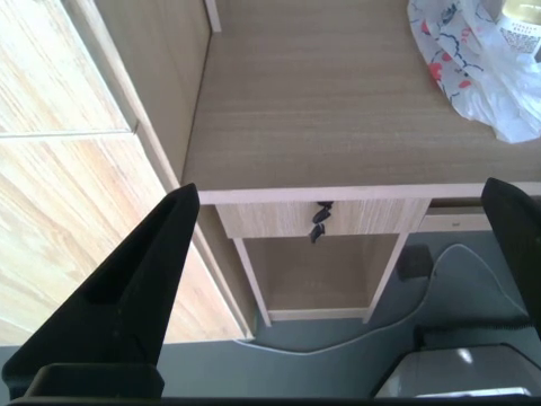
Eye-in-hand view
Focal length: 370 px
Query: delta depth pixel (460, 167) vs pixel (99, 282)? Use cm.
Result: About 34.9 cm
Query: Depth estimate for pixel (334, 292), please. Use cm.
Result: About 97.2 cm
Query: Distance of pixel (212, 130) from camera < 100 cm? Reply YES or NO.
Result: YES
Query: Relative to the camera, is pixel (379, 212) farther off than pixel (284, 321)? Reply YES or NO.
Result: NO
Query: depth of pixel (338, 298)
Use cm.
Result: About 96.3 cm
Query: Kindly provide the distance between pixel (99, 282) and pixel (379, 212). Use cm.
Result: About 45.1 cm
